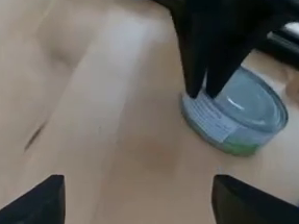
What's the distance from my viewpoint to the spot at (294,180) in cm?
29.6
What's the distance from my viewpoint to the spot at (253,26) in cm?
23.3
What's the distance from my viewpoint to the silver tin near (235,109) in cm?
27.3
What's the distance from my viewpoint to the spot at (115,61) in cm?
31.1
What's the distance from my viewpoint to the spot at (157,29) in cm?
40.0
